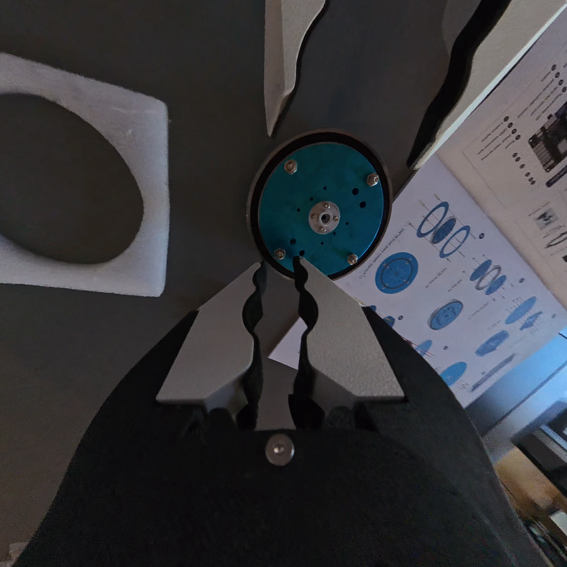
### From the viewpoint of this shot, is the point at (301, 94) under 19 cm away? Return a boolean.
True

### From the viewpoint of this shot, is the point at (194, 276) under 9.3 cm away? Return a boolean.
False

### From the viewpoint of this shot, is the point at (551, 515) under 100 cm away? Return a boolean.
False

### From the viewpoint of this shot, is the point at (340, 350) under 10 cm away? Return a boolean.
True

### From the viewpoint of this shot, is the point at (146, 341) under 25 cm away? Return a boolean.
True

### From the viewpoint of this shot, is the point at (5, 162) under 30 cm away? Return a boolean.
True

